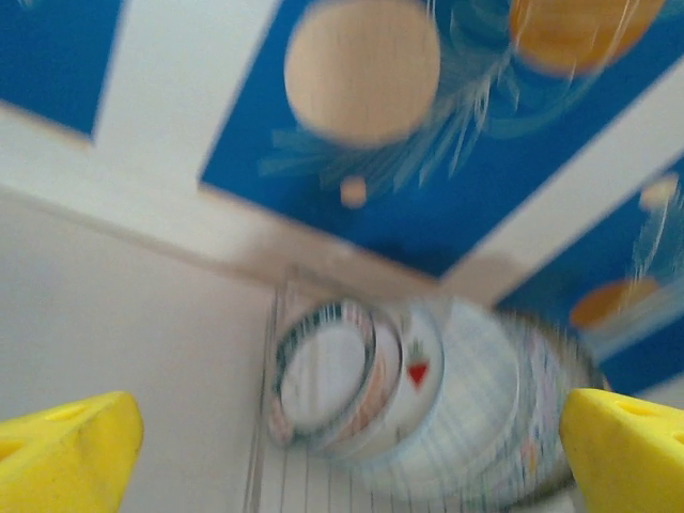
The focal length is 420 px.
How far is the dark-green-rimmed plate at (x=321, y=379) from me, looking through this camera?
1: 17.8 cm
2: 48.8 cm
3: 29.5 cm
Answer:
2: 48.8 cm
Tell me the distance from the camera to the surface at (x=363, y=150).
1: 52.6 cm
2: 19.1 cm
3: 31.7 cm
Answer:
1: 52.6 cm
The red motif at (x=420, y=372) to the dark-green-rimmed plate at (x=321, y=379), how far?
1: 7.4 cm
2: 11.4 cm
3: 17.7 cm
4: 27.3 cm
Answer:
2: 11.4 cm
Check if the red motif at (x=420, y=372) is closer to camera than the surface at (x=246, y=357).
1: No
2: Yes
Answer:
2: Yes
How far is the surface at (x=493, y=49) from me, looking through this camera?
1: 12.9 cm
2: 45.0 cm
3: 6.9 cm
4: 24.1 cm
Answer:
2: 45.0 cm
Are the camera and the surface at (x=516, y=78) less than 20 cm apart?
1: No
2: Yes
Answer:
1: No
